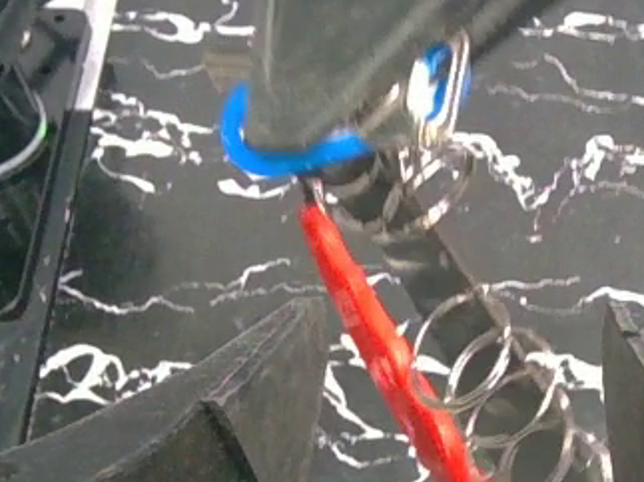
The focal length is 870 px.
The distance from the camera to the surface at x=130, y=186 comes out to 47.2 cm.
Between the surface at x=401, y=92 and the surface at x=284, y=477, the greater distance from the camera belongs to the surface at x=401, y=92.
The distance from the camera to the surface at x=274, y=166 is 16.2 cm.
